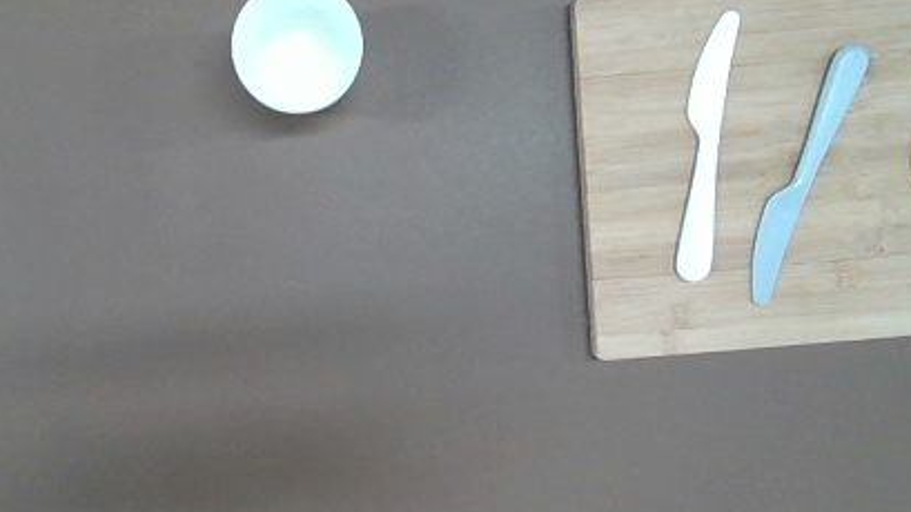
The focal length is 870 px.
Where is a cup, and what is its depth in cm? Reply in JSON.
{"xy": [297, 36], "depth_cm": 53.5}
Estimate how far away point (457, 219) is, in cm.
58.6
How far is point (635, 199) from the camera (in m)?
0.57
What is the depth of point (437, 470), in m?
0.60
